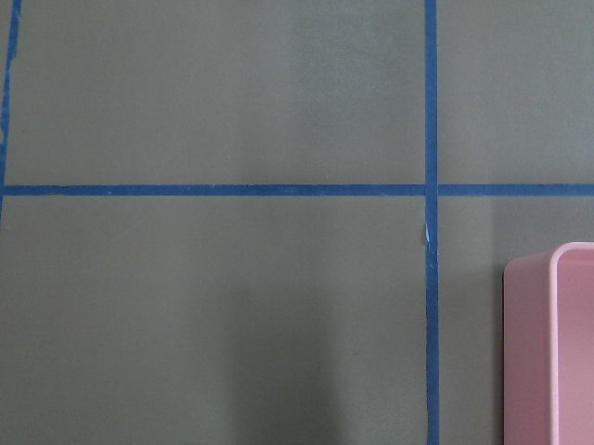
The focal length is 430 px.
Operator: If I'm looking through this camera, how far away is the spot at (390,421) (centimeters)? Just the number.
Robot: 35.5
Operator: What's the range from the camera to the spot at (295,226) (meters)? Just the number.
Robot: 0.376
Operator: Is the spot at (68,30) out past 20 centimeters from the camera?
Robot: Yes
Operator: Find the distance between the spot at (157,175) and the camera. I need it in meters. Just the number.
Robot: 0.393
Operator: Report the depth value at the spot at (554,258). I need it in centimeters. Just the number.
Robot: 25.5
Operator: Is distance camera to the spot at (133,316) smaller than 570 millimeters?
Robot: Yes
